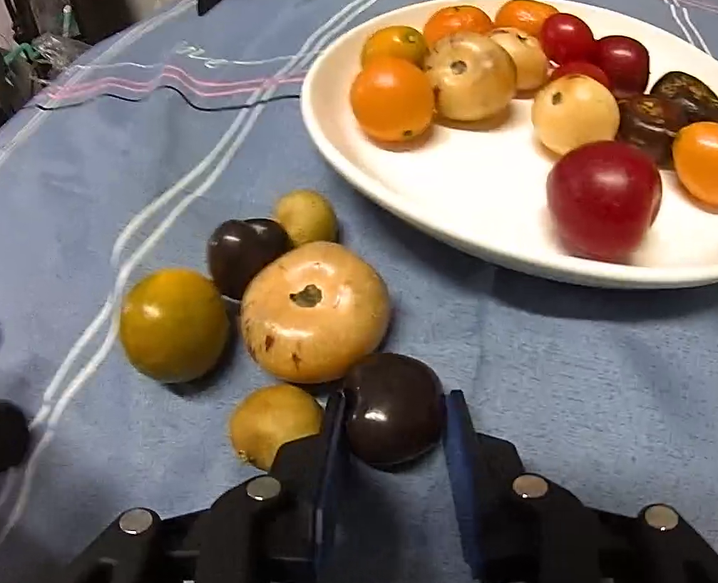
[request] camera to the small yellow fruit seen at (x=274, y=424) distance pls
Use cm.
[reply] Roughly 11.1 cm from the viewpoint.
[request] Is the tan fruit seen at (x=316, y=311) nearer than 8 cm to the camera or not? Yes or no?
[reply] No.
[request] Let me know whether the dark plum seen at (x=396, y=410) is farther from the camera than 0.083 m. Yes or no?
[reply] Yes.
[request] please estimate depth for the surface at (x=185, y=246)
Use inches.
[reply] About 7.3 in.
